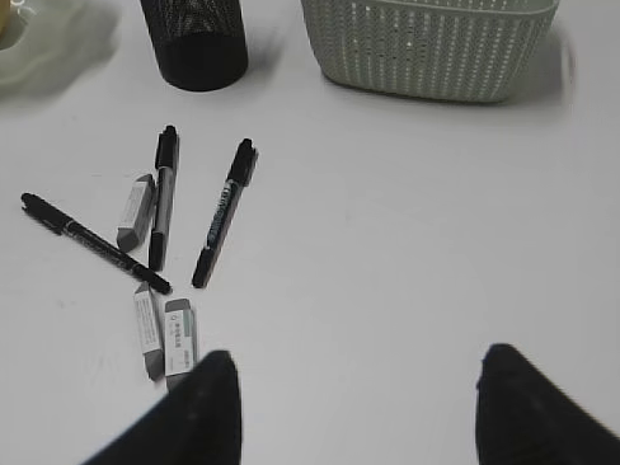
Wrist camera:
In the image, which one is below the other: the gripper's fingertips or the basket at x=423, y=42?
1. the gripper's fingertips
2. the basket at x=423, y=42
1. the gripper's fingertips
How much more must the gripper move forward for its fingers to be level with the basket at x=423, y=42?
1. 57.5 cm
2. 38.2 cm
2. 38.2 cm
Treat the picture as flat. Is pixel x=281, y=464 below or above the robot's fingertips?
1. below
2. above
1. below
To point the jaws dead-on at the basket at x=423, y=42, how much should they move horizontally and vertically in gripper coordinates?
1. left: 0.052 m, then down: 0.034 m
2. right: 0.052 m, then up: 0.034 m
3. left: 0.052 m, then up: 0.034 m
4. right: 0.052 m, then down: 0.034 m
2. right: 0.052 m, then up: 0.034 m
